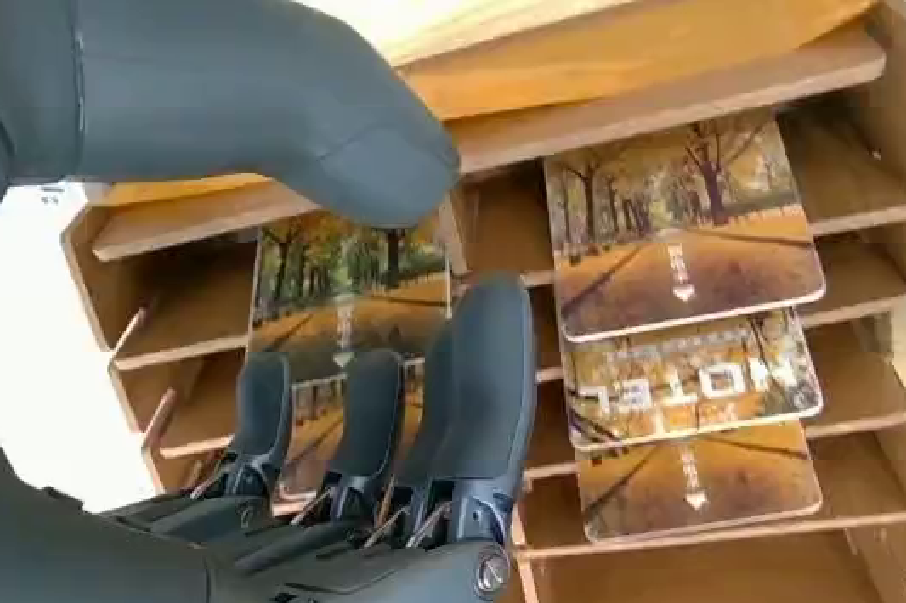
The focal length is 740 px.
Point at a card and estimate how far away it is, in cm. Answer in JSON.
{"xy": [675, 211], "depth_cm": 16.9}
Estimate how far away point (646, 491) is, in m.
0.183
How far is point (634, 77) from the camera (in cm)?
17.1
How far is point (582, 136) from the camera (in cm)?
16.5
